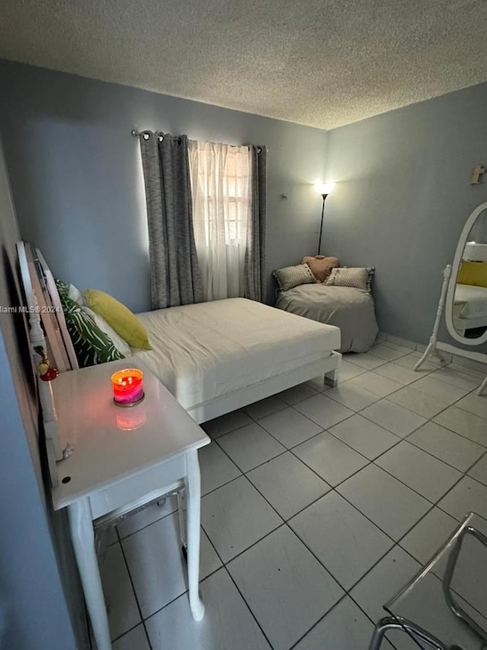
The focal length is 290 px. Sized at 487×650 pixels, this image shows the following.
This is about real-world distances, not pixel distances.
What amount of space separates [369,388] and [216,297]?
68.0 inches

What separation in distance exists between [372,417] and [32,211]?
9.88 feet

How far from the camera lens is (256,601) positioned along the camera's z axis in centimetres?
112

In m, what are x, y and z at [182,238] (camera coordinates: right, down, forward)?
(-0.60, -0.85, 2.73)

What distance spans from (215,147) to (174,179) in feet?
1.87

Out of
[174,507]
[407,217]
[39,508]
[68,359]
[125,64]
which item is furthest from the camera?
[407,217]

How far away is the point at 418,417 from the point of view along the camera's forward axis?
7.22 feet

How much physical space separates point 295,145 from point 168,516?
375cm

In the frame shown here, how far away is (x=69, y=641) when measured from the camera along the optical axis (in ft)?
2.23

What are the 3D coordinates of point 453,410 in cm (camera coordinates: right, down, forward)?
(156, 63, 229)

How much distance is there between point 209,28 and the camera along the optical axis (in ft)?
5.11

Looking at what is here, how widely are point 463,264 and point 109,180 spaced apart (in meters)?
3.25

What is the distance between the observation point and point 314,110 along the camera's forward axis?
9.51 feet

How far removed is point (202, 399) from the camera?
1731 mm

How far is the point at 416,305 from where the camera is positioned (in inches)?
125

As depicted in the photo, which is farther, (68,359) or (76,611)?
(68,359)

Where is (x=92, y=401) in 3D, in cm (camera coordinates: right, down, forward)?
(-55, 27, 103)

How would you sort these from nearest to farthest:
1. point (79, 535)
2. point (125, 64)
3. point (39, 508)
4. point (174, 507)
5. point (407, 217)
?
point (39, 508)
point (79, 535)
point (174, 507)
point (125, 64)
point (407, 217)

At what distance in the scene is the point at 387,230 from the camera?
325cm

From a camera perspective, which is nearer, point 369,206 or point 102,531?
point 102,531

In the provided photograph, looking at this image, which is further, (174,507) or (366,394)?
(366,394)

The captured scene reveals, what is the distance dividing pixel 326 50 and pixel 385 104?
52.6 inches

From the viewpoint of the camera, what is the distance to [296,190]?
11.6ft
